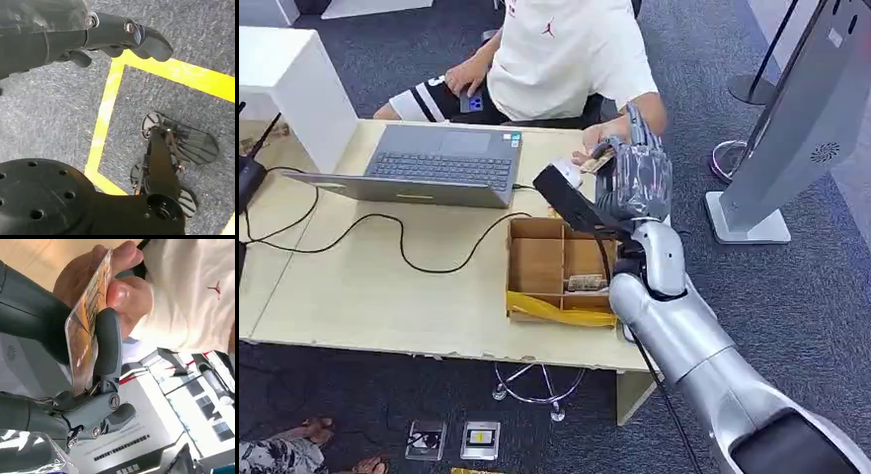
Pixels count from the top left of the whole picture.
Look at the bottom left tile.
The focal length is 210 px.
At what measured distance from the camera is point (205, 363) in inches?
68.17

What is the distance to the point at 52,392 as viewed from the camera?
103.2 cm

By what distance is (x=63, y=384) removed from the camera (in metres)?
1.100

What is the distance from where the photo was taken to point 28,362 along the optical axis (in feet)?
3.443

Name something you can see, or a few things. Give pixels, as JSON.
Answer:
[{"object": "orange card", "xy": [84, 335]}]
